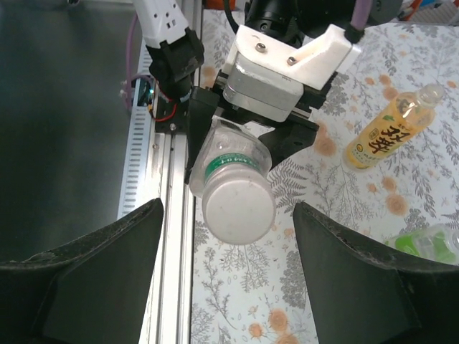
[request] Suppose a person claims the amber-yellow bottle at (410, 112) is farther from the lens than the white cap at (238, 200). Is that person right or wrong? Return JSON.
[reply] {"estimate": "right"}
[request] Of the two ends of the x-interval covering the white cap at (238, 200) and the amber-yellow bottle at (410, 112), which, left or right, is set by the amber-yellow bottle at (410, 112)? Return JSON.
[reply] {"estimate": "right"}
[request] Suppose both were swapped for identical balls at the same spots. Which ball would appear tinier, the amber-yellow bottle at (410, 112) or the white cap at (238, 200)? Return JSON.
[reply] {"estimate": "the amber-yellow bottle"}
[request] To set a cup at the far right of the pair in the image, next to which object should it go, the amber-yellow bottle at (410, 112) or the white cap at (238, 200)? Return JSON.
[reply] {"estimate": "the amber-yellow bottle"}
